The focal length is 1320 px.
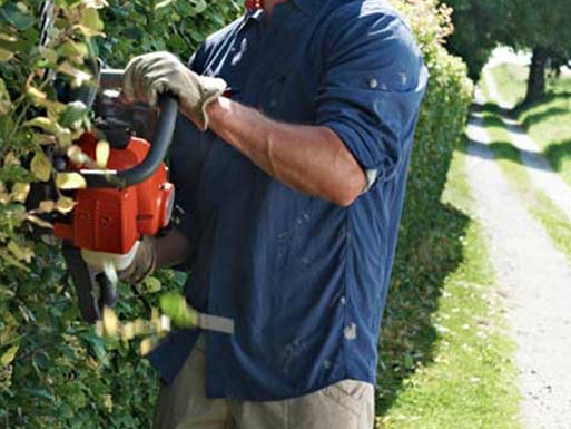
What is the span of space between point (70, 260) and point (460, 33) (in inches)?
1718

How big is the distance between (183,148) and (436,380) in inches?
249

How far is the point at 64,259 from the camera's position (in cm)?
316

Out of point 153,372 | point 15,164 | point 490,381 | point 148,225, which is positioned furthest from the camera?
point 490,381

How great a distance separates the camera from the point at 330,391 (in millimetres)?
3095

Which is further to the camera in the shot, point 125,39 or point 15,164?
point 125,39

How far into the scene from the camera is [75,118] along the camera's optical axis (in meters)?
2.39

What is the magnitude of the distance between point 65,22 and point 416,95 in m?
0.92

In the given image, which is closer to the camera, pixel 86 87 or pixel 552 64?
pixel 86 87

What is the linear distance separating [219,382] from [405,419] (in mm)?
5173

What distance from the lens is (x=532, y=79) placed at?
62829 mm

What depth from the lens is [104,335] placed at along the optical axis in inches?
124

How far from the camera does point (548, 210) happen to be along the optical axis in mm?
24570

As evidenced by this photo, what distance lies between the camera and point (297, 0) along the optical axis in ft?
10.5

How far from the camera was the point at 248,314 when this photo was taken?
10.2 ft

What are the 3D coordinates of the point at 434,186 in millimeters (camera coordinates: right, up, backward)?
(1834, 342, -16179)

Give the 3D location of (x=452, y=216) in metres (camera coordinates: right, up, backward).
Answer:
(2.52, -0.03, -19.87)

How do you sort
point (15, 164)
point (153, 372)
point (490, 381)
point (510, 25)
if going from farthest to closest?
point (510, 25) > point (490, 381) > point (153, 372) > point (15, 164)

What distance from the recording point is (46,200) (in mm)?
2640

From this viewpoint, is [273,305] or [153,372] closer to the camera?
[273,305]

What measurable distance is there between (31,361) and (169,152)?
2.29 feet

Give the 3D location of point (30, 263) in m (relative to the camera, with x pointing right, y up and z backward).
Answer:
(-0.58, -0.11, -3.02)

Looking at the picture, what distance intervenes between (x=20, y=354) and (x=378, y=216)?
35.2 inches
